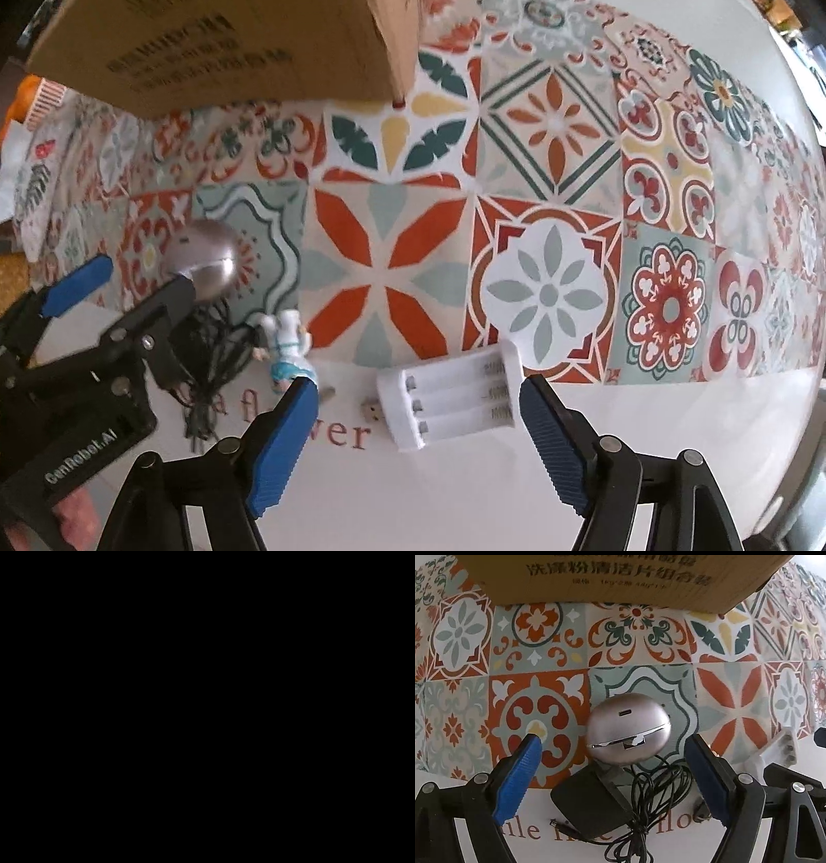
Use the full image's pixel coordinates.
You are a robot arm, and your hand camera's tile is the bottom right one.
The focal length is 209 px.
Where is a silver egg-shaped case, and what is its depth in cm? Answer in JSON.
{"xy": [628, 727], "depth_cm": 13.5}
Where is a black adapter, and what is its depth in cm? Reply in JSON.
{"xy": [588, 803], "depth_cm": 12.6}
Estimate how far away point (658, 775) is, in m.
0.157
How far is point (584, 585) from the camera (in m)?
0.146
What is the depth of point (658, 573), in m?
0.127
